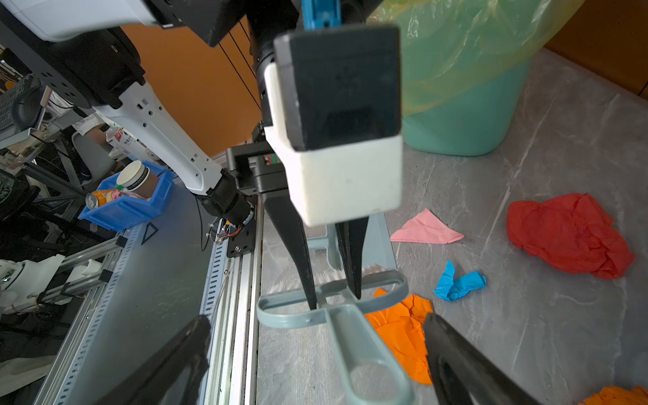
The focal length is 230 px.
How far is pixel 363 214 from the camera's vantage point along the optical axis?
66 millimetres

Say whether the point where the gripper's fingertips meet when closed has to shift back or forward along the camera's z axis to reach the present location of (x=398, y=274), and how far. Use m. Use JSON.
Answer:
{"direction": "forward", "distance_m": 0.074}

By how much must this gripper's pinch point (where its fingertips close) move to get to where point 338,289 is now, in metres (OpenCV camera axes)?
(0.017, 0.012, 0.069)

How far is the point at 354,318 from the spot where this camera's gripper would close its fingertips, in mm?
29

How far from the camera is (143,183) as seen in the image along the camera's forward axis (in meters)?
0.71

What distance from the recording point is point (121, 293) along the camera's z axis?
603 mm

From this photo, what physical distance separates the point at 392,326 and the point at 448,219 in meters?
0.19

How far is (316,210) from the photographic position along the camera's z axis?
63 mm

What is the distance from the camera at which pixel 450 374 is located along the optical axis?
7.9 cm

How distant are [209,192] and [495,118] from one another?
524 millimetres

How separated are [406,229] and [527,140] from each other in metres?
0.26

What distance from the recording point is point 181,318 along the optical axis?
48.5 cm

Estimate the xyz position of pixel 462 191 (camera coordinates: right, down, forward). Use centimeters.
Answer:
(25.8, -0.7, 39.9)

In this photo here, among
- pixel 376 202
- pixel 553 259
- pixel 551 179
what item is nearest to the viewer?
pixel 376 202

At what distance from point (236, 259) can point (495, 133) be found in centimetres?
55.6

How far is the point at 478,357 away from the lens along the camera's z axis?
68mm

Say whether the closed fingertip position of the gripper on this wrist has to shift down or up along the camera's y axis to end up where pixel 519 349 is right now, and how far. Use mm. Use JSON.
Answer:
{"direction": "down", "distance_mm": 120}

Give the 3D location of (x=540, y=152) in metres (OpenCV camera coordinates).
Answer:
(0.381, -0.069, 0.384)

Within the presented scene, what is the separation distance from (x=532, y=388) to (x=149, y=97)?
624 millimetres

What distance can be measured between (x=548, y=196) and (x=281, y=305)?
42.5 cm

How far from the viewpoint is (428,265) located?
1.174 feet

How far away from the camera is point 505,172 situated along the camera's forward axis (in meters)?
0.39

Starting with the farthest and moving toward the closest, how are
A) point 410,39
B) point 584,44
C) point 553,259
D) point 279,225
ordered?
point 584,44
point 553,259
point 410,39
point 279,225

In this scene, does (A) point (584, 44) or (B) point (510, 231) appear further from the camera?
(A) point (584, 44)

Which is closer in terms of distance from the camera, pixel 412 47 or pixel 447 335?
pixel 447 335

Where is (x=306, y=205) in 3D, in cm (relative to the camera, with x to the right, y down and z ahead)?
(-0.3, 0.2, 6.3)

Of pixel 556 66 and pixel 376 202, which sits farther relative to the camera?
pixel 556 66
